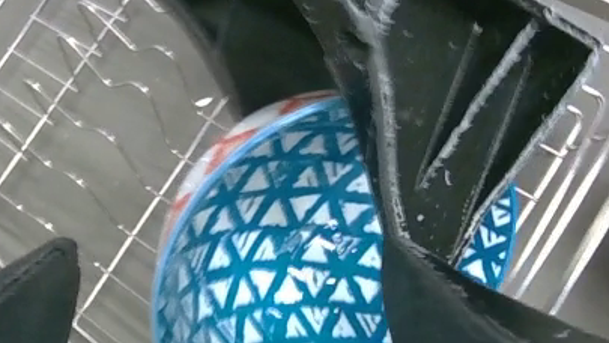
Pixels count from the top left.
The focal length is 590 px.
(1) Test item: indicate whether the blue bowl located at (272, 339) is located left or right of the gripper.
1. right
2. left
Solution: 1. right
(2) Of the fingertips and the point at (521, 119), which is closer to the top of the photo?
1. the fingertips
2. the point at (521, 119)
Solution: 2. the point at (521, 119)
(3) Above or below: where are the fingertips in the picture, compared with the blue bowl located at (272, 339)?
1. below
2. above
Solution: 2. above
